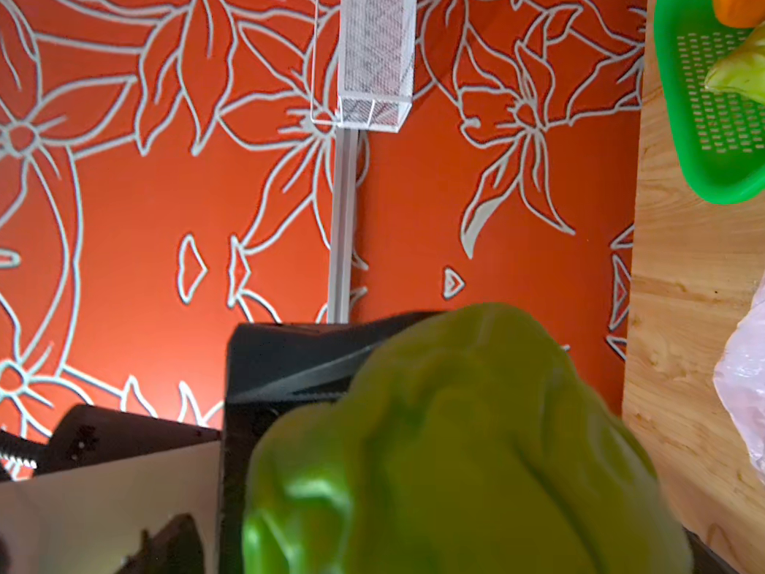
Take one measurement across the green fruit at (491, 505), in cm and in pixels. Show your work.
Actual size ≈ 6.1 cm
Edges: (247, 505), (663, 505)
Size in pixels = 663 − 247 = 416 px
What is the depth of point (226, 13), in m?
0.673
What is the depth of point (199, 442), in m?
0.198
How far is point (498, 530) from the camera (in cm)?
6.3
